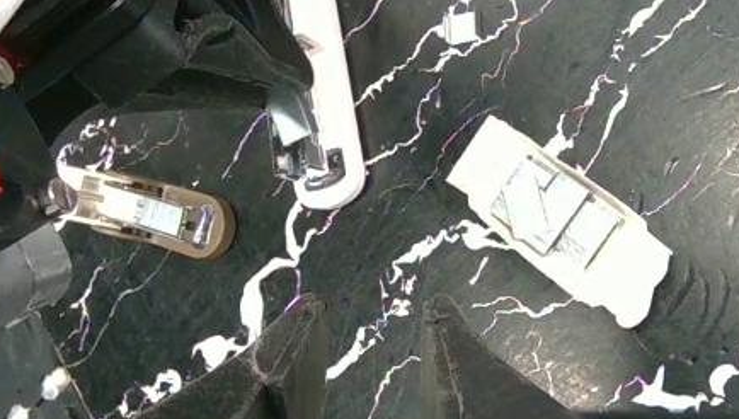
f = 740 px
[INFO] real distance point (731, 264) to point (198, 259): 216 millimeters
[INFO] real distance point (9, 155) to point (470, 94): 185 millimeters
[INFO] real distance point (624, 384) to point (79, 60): 183 millimeters
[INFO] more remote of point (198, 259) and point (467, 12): point (198, 259)
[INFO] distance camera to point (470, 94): 272 millimeters
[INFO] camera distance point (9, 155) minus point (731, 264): -105 millimeters
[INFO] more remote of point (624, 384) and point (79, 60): point (624, 384)
